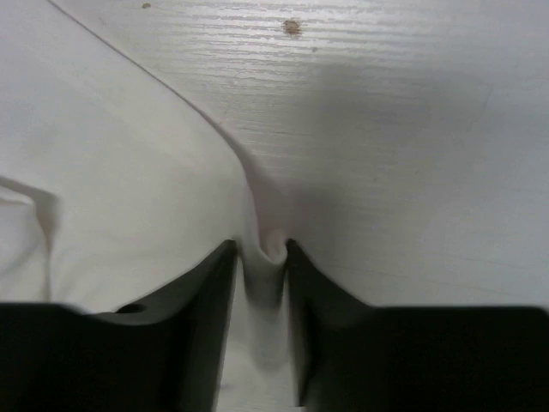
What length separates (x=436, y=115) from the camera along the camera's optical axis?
12.5cm

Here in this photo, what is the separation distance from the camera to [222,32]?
0.12m

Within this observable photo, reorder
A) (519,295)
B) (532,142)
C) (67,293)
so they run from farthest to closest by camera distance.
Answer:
(67,293)
(519,295)
(532,142)

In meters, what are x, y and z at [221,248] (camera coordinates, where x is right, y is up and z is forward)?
(-0.021, -0.014, 0.130)

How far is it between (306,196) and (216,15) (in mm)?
77

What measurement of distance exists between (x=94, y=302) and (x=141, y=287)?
3.0 cm

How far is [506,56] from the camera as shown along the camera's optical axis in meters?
0.12

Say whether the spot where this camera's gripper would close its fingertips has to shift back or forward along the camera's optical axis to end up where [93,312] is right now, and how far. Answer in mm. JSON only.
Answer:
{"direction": "forward", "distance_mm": 28}

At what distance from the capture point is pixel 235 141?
0.14 meters

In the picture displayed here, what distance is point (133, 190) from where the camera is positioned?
0.489 feet

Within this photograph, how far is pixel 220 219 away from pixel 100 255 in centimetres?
6.6

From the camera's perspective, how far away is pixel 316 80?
0.413 ft

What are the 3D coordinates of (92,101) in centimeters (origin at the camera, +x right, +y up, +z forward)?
(-7.6, 4.5, 13.8)

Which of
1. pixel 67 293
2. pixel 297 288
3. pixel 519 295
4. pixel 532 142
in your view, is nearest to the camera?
pixel 297 288

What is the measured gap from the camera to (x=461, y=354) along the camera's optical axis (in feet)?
0.10

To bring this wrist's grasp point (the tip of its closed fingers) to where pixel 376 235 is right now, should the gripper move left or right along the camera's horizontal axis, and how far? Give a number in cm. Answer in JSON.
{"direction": "right", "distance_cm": 5.0}

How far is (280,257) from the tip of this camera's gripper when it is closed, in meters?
0.01

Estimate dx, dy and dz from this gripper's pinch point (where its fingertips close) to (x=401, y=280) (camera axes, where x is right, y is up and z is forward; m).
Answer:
(0.063, -0.015, 0.002)

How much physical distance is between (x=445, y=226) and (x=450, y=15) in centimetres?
7.9

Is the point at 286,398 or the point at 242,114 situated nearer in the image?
the point at 242,114

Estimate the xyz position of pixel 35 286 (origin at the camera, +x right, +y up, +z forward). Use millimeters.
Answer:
(-126, -39, 174)

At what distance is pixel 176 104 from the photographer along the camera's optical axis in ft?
0.44

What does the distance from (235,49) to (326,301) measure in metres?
0.10

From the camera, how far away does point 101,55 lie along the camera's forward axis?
131mm

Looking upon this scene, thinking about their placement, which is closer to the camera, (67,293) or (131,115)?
(131,115)

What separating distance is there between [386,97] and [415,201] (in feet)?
0.14

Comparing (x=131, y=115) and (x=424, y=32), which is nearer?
(x=424, y=32)
